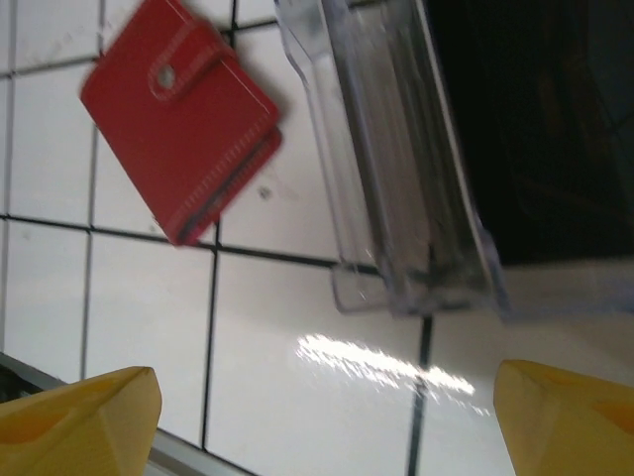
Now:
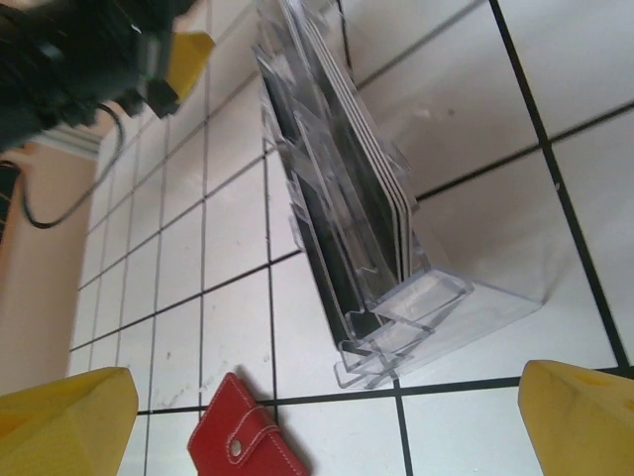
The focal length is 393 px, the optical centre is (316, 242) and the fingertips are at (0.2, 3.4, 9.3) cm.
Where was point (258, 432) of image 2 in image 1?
[203, 55]
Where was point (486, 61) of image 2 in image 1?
out of view
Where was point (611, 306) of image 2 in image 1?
out of view
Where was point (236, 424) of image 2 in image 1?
[167, 47]
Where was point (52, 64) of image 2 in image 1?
out of view
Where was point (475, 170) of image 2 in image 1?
out of view
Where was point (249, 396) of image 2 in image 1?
[187, 15]
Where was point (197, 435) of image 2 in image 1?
[100, 72]
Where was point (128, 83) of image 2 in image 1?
out of view
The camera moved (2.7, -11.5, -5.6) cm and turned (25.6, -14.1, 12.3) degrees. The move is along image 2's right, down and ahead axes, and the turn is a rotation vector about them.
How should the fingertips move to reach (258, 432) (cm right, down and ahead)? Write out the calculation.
Match in image 1: (203, 55)
Lens distortion: small
With the camera's turn undone = (203, 55) rotated by (-25.6, 14.1, -12.3) degrees = (294, 261)
Parallax in y = 261 - 432 = -171 px
Pixels from centre = 261 - 242 = 19 px
Depth = (focal length * move down - pixels from centre * move ahead) / parallax = (393 * (-11.5) - 19 * (-5.6)) / (-171) = (-4519.5 - (-106.4)) / (-171) = -4413.1 / (-171) = 25.8 cm
Right of the camera = (x - centre x) * depth / focal length = (258 - 316) * 25.8 / 393 = -3.8 cm
Down from the camera = (y - centre y) * depth / focal length = (432 - 242) * 25.8 / 393 = 12.5 cm
Offset = (right, down, depth) - fingertips = (-3.8, 12.5, 25.8) - (0.2, 3.4, 9.3) = (-4.0, 9.1, 16.5) cm
Would closing now pinch that exact spot? no
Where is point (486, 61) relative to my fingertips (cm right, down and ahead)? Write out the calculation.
Match in image 1: out of view, so can't triangulate
Estimated depth ~ 20.8 cm
Right of the camera = (x - centre x) * depth / focal length = (486 - 316) * 20.8 / 393 = 9.0 cm
Down from the camera = (y - centre y) * depth / focal length = (61 - 242) * 20.8 / 393 = -9.6 cm
Offset = (right, down, depth) - fingertips = (9.0, -9.6, 20.8) - (0.2, 3.4, 9.3) = (8.8, -13.0, 11.5) cm
Would closing now pinch that exact spot? no
